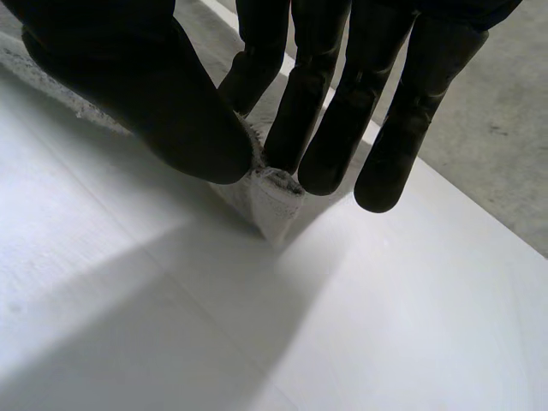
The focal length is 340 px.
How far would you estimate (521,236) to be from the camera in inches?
22.13

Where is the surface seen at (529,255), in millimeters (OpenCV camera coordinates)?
(391, 80, 505)

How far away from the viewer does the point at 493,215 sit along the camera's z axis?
0.572 m

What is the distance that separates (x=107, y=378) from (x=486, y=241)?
48.0 centimetres

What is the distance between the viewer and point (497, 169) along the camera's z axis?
55.0cm

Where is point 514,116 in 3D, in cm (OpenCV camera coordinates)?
(37.6, -13.3, 51.7)

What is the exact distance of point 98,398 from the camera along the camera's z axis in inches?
4.77

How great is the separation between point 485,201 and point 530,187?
0.065 m

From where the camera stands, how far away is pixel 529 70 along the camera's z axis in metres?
0.491

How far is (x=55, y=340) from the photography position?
0.415ft

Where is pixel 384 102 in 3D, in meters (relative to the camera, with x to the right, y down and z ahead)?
(0.203, -0.180, 0.603)

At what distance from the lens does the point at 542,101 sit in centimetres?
49.5

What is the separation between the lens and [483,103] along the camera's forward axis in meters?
0.531

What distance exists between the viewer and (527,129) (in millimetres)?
514
